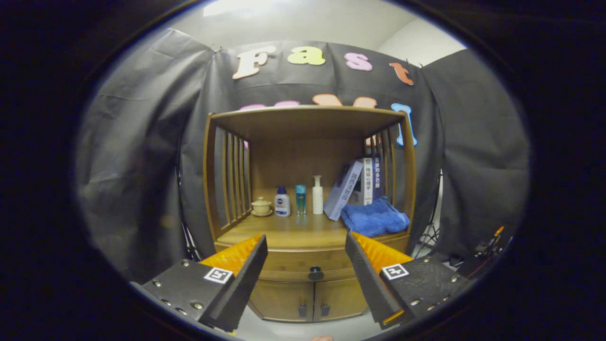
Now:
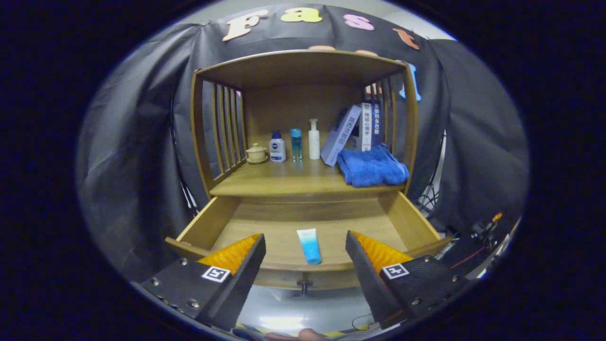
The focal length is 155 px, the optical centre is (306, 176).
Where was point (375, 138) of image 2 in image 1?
[376, 191]
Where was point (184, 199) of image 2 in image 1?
[184, 237]
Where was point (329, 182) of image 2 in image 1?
[333, 235]
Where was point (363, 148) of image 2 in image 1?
[365, 202]
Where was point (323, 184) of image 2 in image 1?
[328, 238]
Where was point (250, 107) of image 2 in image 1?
[256, 159]
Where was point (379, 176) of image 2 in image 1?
[382, 227]
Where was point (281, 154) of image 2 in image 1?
[286, 209]
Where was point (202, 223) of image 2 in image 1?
hidden
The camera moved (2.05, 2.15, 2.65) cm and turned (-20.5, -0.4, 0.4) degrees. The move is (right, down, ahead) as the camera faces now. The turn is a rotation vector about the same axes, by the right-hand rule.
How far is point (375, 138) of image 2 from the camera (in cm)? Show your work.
Match in image 1: (376, 191)
Lens distortion: too large to triangulate
Depth: about 49.3 cm
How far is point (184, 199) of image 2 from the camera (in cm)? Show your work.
Match in image 1: (184, 237)
Lens distortion: too large to triangulate
Depth: about 69.7 cm
